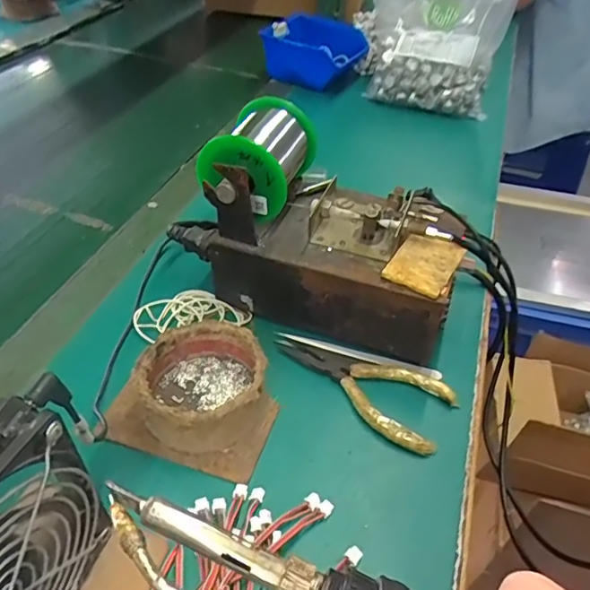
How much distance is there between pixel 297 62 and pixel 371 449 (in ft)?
1.997

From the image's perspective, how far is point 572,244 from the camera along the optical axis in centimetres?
116.3

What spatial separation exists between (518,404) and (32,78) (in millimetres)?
993

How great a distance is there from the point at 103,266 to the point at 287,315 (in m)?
0.178

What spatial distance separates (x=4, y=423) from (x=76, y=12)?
1.048m

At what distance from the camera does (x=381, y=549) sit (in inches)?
11.71

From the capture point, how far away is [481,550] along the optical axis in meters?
0.870

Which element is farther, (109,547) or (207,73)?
(207,73)

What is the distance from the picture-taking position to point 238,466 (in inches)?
12.92

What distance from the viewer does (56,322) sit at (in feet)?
1.354

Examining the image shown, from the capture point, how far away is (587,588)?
26.80 inches

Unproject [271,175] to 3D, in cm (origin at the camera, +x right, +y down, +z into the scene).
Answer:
(-1.7, -8.4, 36.1)

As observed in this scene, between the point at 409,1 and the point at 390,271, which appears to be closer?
the point at 390,271

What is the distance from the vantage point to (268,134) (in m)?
0.408

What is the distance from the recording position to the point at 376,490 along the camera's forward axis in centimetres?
32.1

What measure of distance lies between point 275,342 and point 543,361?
693 millimetres

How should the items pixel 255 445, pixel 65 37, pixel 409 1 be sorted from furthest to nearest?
1. pixel 65 37
2. pixel 409 1
3. pixel 255 445

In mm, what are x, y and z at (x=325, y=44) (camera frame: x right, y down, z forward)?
(49, -394, 812)

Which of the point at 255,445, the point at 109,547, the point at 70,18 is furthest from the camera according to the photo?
the point at 70,18

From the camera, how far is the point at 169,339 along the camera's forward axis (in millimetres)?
359

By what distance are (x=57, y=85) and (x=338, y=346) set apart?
2.140 ft

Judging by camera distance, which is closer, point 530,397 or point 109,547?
point 109,547

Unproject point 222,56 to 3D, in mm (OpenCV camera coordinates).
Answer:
(-148, -489, 1061)
